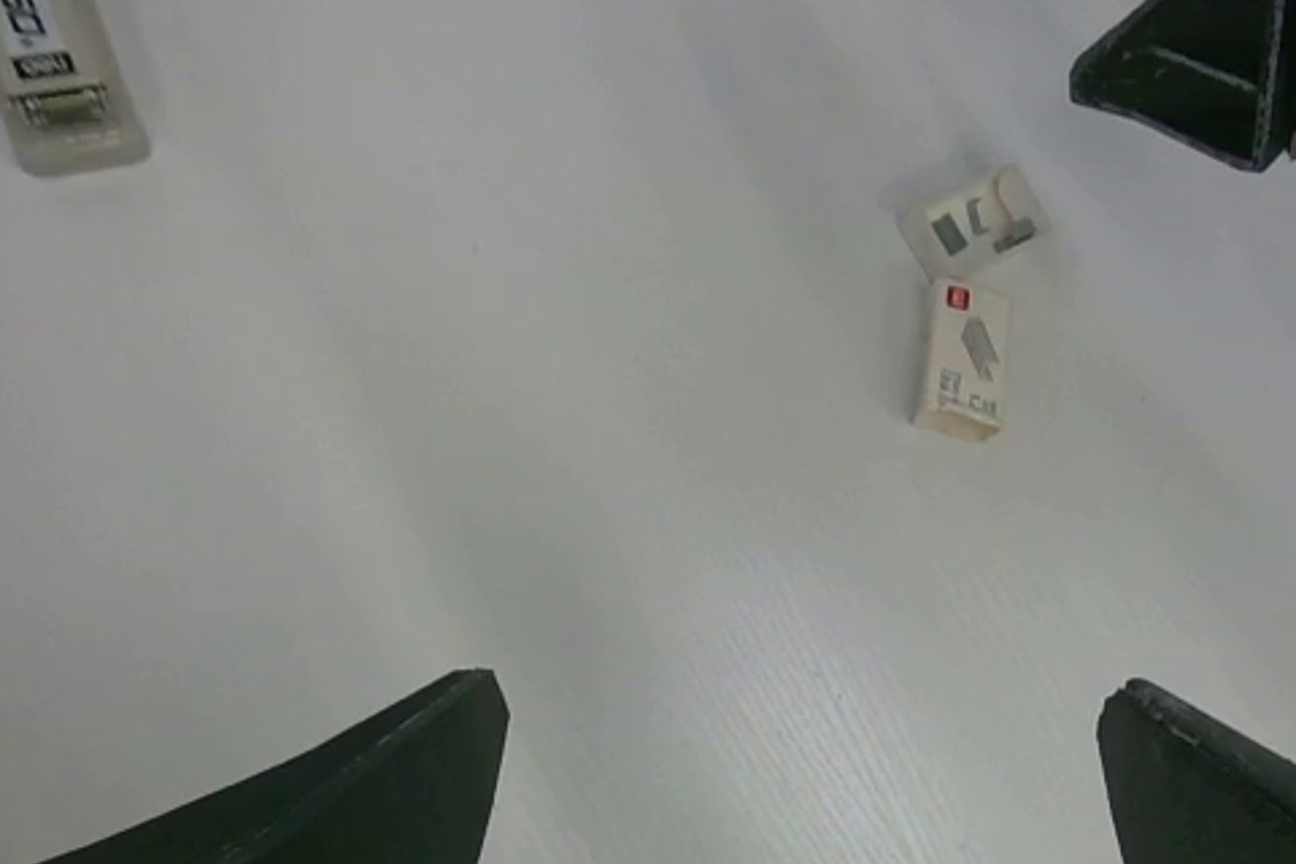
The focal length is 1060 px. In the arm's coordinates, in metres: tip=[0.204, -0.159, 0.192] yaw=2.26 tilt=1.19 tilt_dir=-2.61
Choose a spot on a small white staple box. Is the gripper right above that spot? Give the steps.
Small white staple box: pixel (970, 314)
Where the gripper would land: (586, 796)
Error right in the image ≈ 0.123 m
Error up in the image ≈ 0.171 m
Image right, in the arm's axes = (cos(yaw), sin(yaw)) = (cos(2.26), sin(2.26)) = (-0.636, 0.772)
Image up, in the arm's axes = (-sin(yaw), cos(yaw)) = (-0.772, -0.636)
Move = error right * image right + error up * image up = 0.123 * (-0.636, 0.772) + 0.171 * (-0.772, -0.636) = (-0.210, -0.014) m
Goal = tip + move = (0.204, -0.159) + (-0.210, -0.014) = (-0.006, -0.173) m
Distance to move = sqrt((-0.210)^2 + (-0.014)^2) = 0.210 m
Lined up (within 0.02 m)? 0.210 >= 0.02, so no
